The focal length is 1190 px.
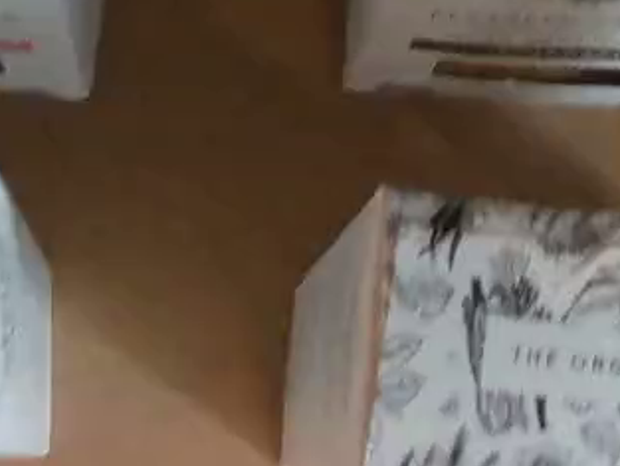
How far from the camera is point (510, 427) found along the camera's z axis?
0.774ft

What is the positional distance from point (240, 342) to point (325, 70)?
104 mm

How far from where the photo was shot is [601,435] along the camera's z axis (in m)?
0.238

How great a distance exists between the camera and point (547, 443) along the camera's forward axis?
0.236 meters

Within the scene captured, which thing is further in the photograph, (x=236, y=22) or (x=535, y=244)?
(x=236, y=22)

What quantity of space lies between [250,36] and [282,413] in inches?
5.37

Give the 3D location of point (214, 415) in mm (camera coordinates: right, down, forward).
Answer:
(-33, 64, 413)

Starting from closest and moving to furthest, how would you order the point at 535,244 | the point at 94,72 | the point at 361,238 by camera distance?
the point at 535,244, the point at 361,238, the point at 94,72

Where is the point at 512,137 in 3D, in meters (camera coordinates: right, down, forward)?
(0.073, -0.034, 0.447)

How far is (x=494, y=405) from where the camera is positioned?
23.6 centimetres

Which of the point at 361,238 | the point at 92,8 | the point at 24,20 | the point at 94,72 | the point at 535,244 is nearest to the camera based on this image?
the point at 535,244

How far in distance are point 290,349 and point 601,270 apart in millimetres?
187

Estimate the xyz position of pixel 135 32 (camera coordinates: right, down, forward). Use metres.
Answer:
(-0.063, -0.072, 0.432)

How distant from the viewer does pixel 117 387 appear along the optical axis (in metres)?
0.411

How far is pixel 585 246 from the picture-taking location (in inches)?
9.61

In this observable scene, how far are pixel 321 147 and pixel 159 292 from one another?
0.079m

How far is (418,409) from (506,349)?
0.021 metres

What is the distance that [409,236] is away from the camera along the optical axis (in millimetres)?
240

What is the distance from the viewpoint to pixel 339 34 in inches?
17.48

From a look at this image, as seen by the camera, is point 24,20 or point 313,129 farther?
point 313,129

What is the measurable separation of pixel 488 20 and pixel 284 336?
128 mm

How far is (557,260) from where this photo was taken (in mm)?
243
